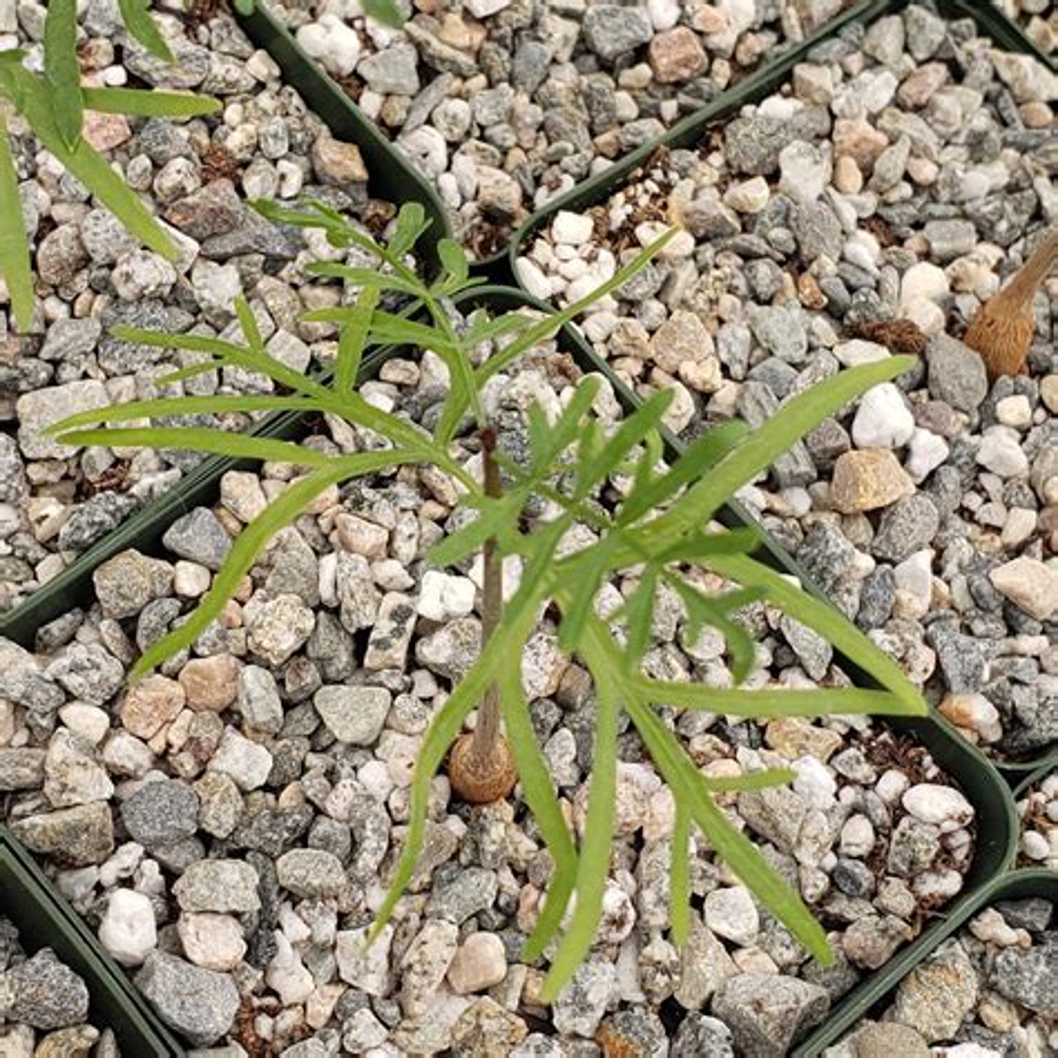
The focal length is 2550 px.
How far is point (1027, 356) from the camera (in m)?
0.37
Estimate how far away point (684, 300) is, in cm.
35.9
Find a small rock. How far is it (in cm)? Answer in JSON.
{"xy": [188, 996], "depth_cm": 29.3}
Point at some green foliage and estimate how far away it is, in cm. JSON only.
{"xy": [552, 579], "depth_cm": 24.8}
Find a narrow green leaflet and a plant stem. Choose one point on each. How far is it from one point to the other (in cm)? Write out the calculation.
Narrow green leaflet: at (463, 708), depth ≈ 25.3 cm
Plant stem: at (487, 619), depth ≈ 27.5 cm
Offset across the image ≈ 0.8 cm
Depth offset = 27.5 − 25.3 = 2.2 cm
Total distance = √(offset across the image² + depth offset²) = √(0.8² + 2.2²) = 2.3 cm
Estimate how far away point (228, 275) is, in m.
0.34
